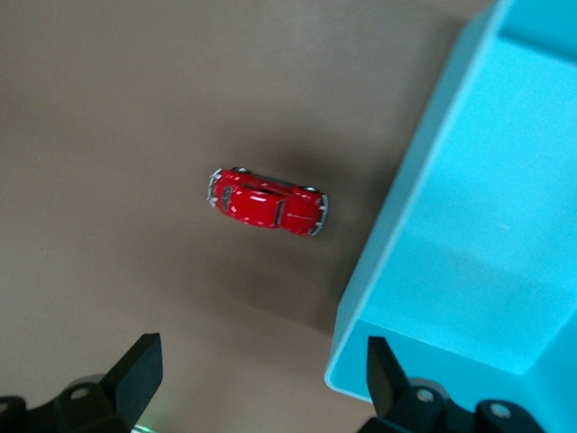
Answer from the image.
1. Using a camera-centered coordinate system with x right, y down, z forward, where is the red car, in centimeters?
(-2.9, -1.6, 32.0)
